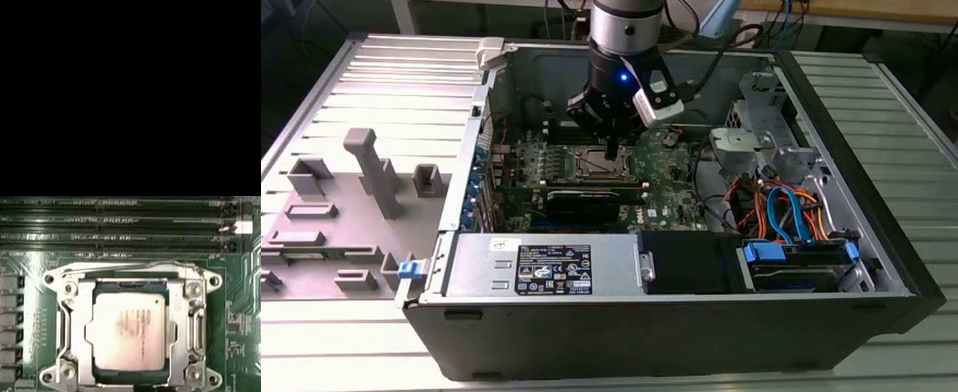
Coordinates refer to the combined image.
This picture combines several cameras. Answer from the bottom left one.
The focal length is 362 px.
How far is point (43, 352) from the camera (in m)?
0.205
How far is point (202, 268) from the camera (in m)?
0.204
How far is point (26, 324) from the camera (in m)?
0.206
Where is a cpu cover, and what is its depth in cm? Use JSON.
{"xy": [187, 330], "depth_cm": 19.8}
